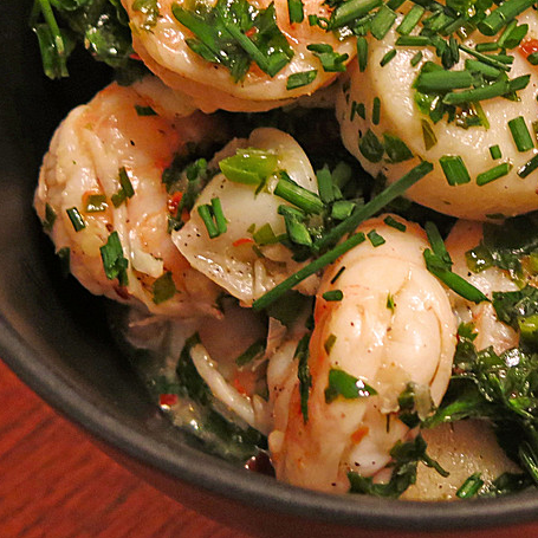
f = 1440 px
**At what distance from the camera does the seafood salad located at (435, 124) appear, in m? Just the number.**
0.204

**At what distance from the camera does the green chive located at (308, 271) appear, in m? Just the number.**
0.205

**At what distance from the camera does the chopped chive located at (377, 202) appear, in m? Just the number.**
0.205

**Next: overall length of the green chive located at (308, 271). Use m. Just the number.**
0.019

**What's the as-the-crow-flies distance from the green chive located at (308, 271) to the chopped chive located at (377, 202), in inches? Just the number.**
0.6

